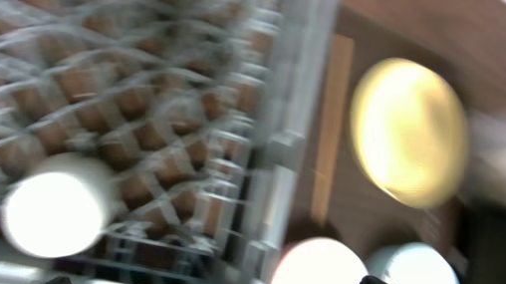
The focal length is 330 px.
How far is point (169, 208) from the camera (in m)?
0.32
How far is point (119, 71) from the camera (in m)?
0.31
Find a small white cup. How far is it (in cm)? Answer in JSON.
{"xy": [60, 207], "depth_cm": 20.6}
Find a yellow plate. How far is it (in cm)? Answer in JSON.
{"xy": [409, 136], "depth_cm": 44.1}
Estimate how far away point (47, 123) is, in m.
0.29
